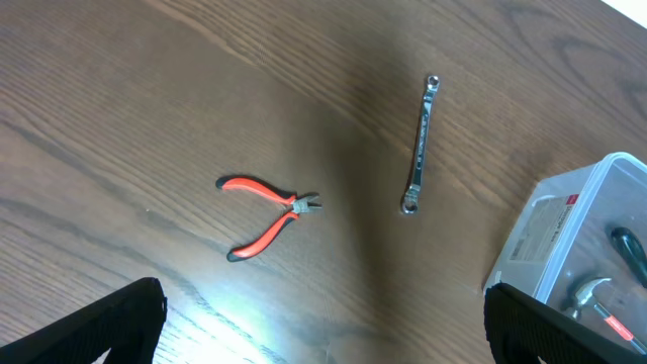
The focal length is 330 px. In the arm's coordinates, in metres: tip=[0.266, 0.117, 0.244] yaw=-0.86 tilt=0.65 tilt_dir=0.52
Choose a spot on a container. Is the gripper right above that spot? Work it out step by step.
Container: pixel (587, 201)
Where the gripper would land: (287, 258)
Gap right in the picture ~ 0.258 m
Gap up in the picture ~ 0.054 m
Picture right, in the arm's axes = (cos(yaw), sin(yaw)) = (cos(-0.86), sin(-0.86)) = (0.652, -0.758)
Picture up, in the arm's axes = (-sin(yaw), cos(yaw)) = (0.758, 0.652)
Move = gap right * picture right + gap up * picture up = 0.258 * (0.652, -0.758) + 0.054 * (0.758, 0.652) = (0.209, -0.160) m
Goal = tip + move = (0.266, 0.117) + (0.209, -0.160) = (0.475, -0.043) m
Distance to move = sqrt(0.209**2 + (-0.160)**2) = 0.263 m
Lined up (within 0.02 m)? 0.263 >= 0.02, so no
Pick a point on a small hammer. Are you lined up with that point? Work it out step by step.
Small hammer: pixel (584, 299)
Where the gripper would land: (287, 258)
Gap right in the picture ~ 0.335 m
Gap up in the picture ~ -0.044 m
Picture right, in the arm's axes = (cos(yaw), sin(yaw)) = (cos(-0.86), sin(-0.86)) = (0.652, -0.758)
Picture up, in the arm's axes = (-sin(yaw), cos(yaw)) = (0.758, 0.652)
Move = gap right * picture right + gap up * picture up = 0.335 * (0.652, -0.758) + (-0.044) * (0.758, 0.652) = (0.185, -0.283) m
Goal = tip + move = (0.266, 0.117) + (0.185, -0.283) = (0.451, -0.166) m
Distance to move = sqrt(0.185**2 + (-0.283)**2) = 0.338 m
Lined up (within 0.02 m)? 0.338 >= 0.02, so no
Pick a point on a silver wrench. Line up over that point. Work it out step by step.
Silver wrench: pixel (409, 198)
Where the gripper would land: (287, 258)
Gap right in the picture ~ 0.133 m
Gap up in the picture ~ 0.065 m
Picture right, in the arm's axes = (cos(yaw), sin(yaw)) = (cos(-0.86), sin(-0.86)) = (0.652, -0.758)
Picture up, in the arm's axes = (-sin(yaw), cos(yaw)) = (0.758, 0.652)
Move = gap right * picture right + gap up * picture up = 0.133 * (0.652, -0.758) + 0.065 * (0.758, 0.652) = (0.136, -0.058) m
Goal = tip + move = (0.266, 0.117) + (0.136, -0.058) = (0.402, 0.059) m
Distance to move = sqrt(0.136**2 + (-0.058)**2) = 0.148 m
Lined up before the move (within 0.02 m)? 0.148 >= 0.02, so no
